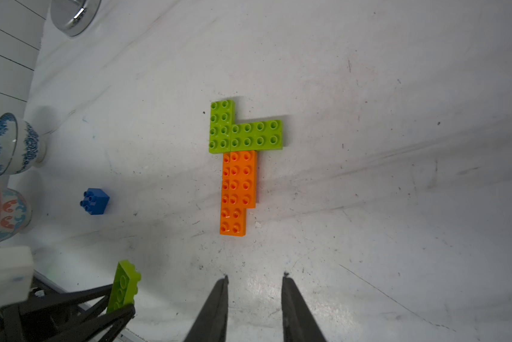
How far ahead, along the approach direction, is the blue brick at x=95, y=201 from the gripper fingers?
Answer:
21.4 centimeters.
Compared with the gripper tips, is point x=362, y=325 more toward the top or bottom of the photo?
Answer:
Bottom.
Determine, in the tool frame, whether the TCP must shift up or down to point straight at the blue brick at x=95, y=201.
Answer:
Down.
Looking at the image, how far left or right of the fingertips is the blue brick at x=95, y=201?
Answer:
26.9 centimeters left.
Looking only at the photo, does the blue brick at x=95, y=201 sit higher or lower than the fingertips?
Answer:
Higher.
